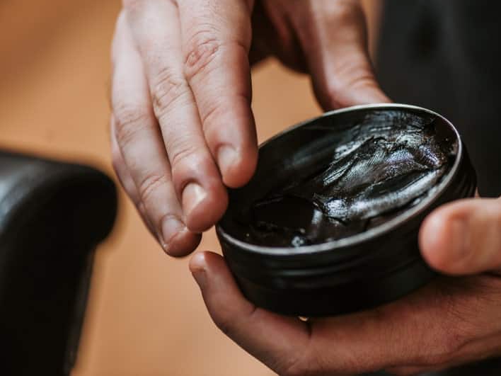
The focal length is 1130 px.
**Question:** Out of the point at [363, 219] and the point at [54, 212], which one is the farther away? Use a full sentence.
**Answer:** Out of the point at [363, 219] and the point at [54, 212], the one further from the camera is the point at [54, 212].

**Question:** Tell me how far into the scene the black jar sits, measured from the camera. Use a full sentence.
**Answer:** From the viewpoint of this photo, the black jar is 14.5 inches away.

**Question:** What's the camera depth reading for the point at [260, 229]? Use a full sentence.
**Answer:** The depth at the point at [260, 229] is 16.0 inches.

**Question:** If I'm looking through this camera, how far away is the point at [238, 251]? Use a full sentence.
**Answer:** From the lens, the point at [238, 251] is about 15.2 inches away.

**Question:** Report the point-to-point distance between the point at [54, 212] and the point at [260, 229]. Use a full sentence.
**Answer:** The distance of the point at [54, 212] from the point at [260, 229] is about 4.1 inches.

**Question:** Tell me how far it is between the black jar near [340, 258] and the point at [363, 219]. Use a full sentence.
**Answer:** The straight-line distance between the black jar near [340, 258] and the point at [363, 219] is 1.0 inches.

